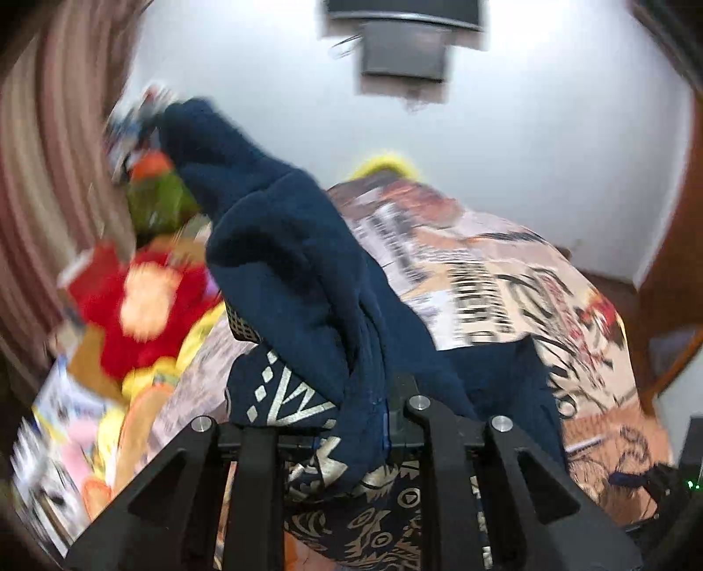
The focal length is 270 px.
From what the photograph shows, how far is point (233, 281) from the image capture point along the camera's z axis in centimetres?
8.7

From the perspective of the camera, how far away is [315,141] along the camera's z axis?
4.198 ft

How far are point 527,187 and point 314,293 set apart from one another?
1592 mm

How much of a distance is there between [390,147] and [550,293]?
1.12 meters

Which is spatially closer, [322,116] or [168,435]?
[168,435]

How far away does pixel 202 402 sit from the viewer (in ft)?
0.81

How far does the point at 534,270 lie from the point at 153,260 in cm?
75.5

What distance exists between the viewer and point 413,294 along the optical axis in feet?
1.37

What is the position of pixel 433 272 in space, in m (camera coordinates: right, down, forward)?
(0.143, -0.016, 0.464)

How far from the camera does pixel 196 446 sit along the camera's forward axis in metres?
0.05

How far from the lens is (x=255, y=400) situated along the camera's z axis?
0.07 meters

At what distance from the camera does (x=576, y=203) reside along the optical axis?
116.7 cm

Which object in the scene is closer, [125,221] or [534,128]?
[534,128]

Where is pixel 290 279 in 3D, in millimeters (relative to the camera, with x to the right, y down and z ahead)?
(-21, -1, 90)

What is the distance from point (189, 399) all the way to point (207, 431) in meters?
0.25

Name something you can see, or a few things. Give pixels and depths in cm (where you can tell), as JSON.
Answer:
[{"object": "striped curtain", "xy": [44, 154]}, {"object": "navy blue garment", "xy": [298, 264], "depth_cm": 8.8}, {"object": "bed", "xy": [505, 286], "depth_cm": 39.5}]

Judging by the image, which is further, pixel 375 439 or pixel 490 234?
pixel 490 234

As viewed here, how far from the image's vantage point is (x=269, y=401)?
0.07 metres
